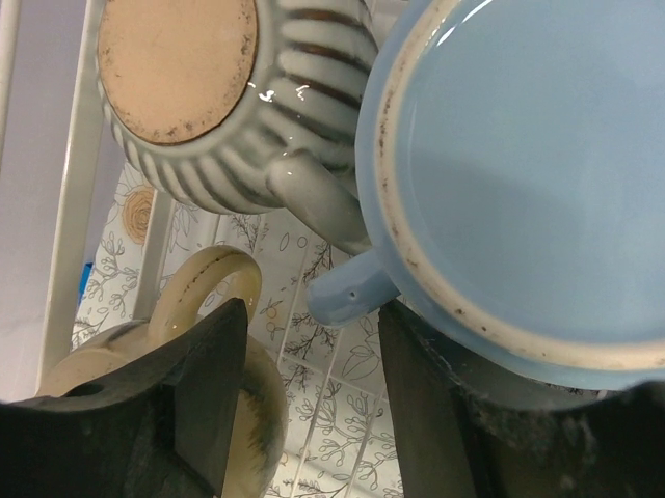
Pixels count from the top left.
The estimated depth of the surface at 347,70 from the camera is 13.4 centimetres.
Looking at the surface at 62,154 and the surface at 331,110, the camera sits closer to the surface at 331,110.
Seen from the camera, the surface at 40,322 lies at a depth of 31.4 centimetres.
Comparing how far the surface at 357,317 and the surface at 396,173 are from the camera, the farther is the surface at 357,317.
